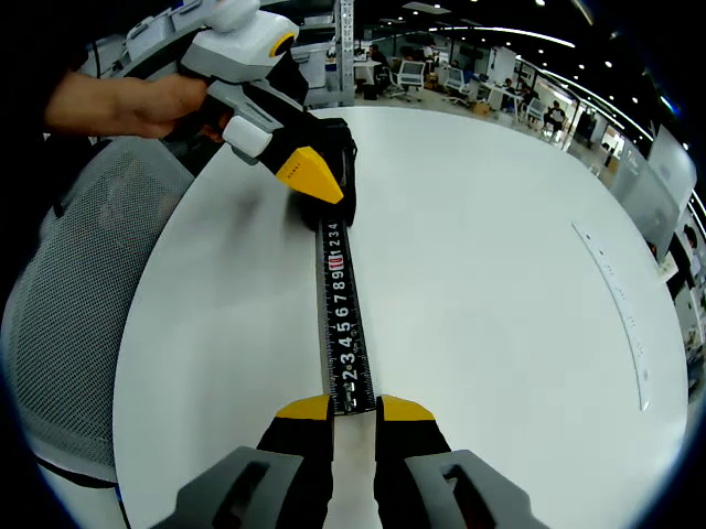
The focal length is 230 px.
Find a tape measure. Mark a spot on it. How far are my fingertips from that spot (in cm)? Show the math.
Where the fingertips would meet: at (363, 388), depth ≈ 12.5 cm
Tape measure: at (344, 349), depth ≈ 12.5 cm
Forward = object depth - fingertip depth = 12.5 - 12.5 = 0.0 cm
Right of the fingertips ≈ -1.0 cm
Down from the fingertips ≈ -2.4 cm
Straight-line distance = sqrt(forward^2 + right^2 + down^2) = sqrt(0.0^2 + (-1.0)^2 + (-2.4)^2) = 2.6 cm
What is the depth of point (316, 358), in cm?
14.4
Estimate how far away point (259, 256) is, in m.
0.191
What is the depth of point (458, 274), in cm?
18.1
